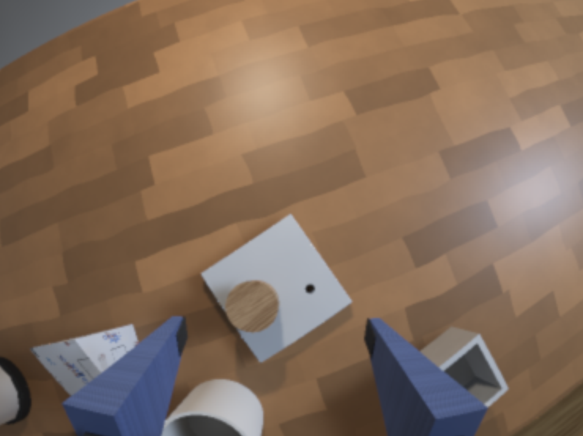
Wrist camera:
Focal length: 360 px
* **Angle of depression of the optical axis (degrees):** 81 deg
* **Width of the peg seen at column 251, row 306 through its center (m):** 0.044 m
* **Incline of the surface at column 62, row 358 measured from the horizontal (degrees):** 36 deg
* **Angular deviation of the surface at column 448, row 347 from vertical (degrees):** 1 deg
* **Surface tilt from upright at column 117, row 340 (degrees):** 0 deg
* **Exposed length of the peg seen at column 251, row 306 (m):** 0.044 m
